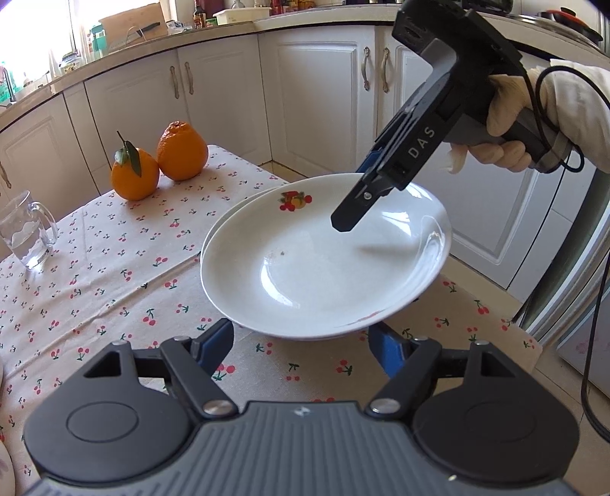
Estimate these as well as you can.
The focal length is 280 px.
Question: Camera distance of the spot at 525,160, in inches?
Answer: It's 6.4 in away.

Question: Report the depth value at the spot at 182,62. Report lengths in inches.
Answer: 33.7 in, roughly.

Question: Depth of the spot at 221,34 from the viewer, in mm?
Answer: It's about 849 mm away.

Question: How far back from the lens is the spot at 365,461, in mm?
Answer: It's 42 mm away.

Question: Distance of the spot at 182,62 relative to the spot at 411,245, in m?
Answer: approx 1.155 m

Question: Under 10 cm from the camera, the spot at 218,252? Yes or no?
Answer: no

